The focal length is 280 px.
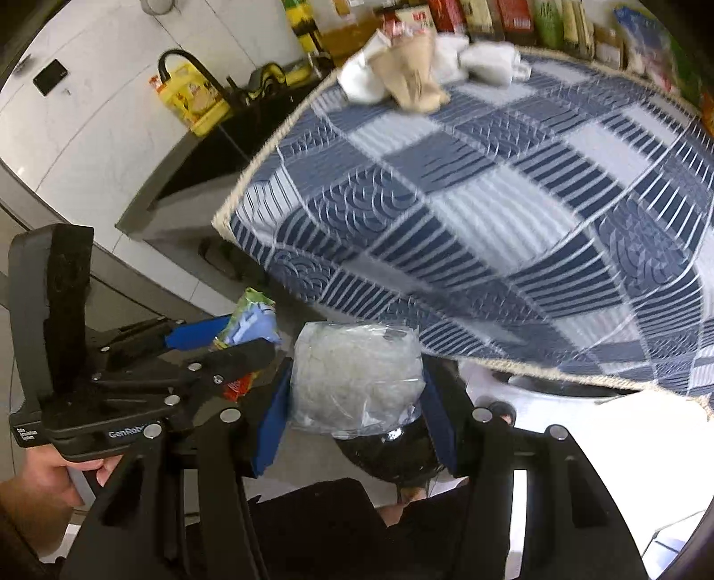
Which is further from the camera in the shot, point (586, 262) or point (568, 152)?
point (568, 152)

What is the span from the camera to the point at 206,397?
0.115 m

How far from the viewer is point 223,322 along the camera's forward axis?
18.3 cm

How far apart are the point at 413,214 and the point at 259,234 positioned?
6.21 inches

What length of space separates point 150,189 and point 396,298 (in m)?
0.675

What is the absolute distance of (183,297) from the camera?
72.7cm

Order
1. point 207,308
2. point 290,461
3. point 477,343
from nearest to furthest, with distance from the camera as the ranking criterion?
point 477,343, point 207,308, point 290,461

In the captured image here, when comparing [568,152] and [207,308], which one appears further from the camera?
[207,308]

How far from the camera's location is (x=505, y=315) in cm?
22.1

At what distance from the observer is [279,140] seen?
307mm

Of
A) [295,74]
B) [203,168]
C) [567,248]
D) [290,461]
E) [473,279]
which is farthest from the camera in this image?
[290,461]

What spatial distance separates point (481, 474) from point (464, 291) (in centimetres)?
17.9

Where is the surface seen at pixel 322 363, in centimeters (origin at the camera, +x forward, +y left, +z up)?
(10.0, 1.2, -2.5)

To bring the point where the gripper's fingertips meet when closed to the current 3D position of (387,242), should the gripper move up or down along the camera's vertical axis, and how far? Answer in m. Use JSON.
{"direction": "up", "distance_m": 0.076}

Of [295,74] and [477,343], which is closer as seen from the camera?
[477,343]

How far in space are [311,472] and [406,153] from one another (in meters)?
1.115

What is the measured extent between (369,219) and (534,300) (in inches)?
5.50

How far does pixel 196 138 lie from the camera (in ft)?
1.914

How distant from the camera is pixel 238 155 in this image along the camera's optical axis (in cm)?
68.8

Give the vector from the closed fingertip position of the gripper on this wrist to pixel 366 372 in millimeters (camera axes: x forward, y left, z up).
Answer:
(-36, -3, 10)

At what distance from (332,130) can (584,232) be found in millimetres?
271

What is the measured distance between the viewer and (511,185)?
0.505 ft

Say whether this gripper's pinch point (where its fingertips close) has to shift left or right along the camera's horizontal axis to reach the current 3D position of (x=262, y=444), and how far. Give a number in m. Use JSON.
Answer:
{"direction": "left", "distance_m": 0.029}

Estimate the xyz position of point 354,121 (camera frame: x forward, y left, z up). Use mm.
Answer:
(267, 0, 199)

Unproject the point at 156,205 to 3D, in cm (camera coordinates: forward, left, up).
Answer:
(47.5, 44.4, 20.4)

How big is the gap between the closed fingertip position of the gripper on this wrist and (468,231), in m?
0.108

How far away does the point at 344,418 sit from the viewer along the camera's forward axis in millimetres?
93
